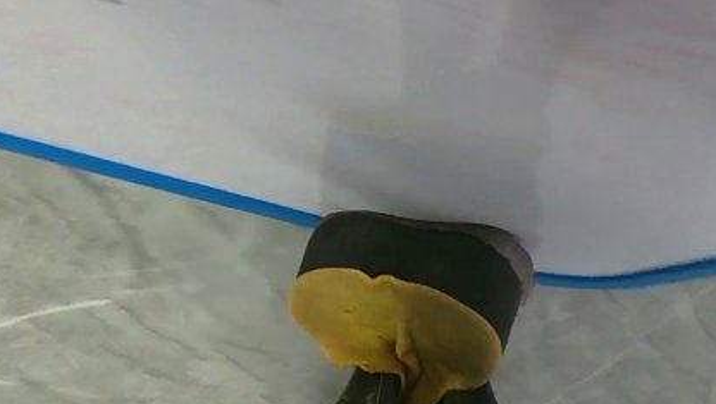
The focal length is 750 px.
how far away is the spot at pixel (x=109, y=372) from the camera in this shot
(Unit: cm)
~15.6 centimetres.
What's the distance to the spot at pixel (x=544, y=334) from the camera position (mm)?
~153 millimetres.
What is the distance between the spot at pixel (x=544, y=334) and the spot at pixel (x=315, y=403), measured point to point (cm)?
~5.2 centimetres.
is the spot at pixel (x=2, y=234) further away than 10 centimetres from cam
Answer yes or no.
Yes.
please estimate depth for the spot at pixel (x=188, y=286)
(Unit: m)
~0.145 metres.
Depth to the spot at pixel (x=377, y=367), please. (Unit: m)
~0.121 metres.
